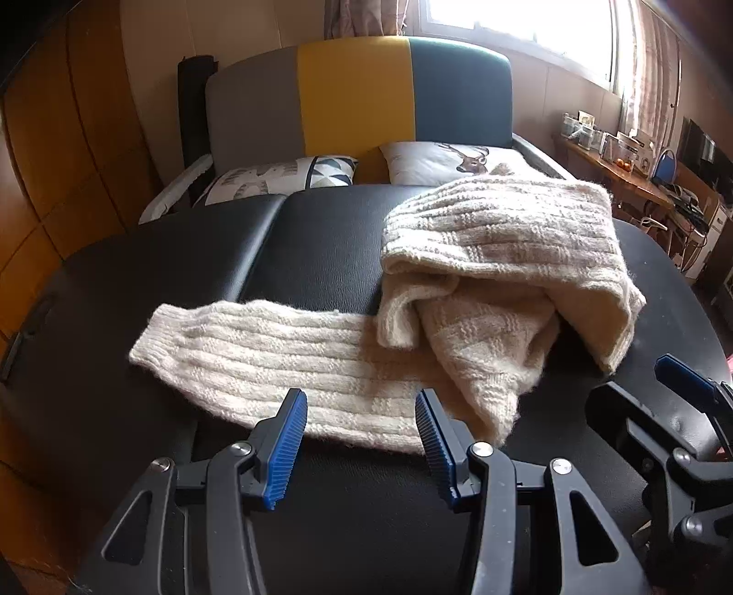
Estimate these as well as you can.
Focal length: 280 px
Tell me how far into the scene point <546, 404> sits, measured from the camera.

~210 millimetres

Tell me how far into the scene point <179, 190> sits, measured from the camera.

~711 millimetres

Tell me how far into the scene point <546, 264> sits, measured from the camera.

~194 millimetres

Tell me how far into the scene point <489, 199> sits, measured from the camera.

~225 millimetres

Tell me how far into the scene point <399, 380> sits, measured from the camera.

~224 millimetres

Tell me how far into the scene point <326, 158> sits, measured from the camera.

~816 millimetres

